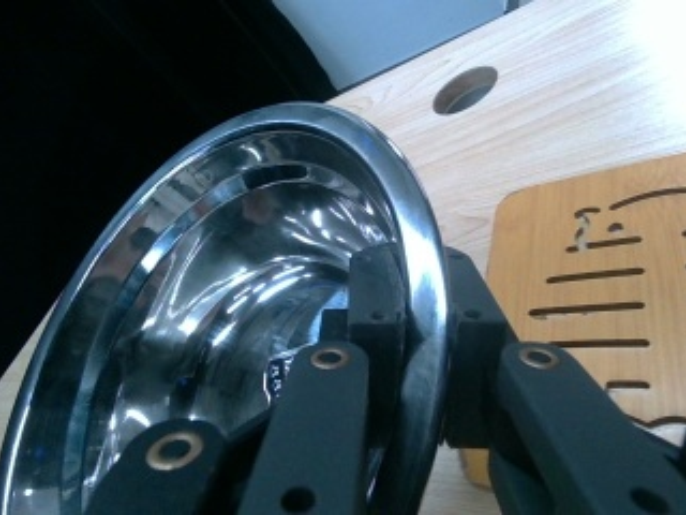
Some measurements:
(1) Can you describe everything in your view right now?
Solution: A shiny metal bowl is tilted up on the left, with its rim between my dark gripper fingers. On the right, a wooden board with slots cut through it lies on a pale wood-grain table. The table has a round hole near the top, and the area at the upper left is very dark.
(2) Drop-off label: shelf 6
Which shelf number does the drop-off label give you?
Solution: The label gives shelf 6.
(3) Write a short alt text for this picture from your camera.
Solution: A robot gripper holds the rim of a shiny metal bowl over a light wood table beside a slotted wooden board.
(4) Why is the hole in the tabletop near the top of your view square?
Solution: The hole in the tabletop isn't square; it's round.
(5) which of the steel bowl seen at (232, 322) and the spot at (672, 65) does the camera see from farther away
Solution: The spot at (672, 65).
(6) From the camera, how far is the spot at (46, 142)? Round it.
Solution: 1.19 m.
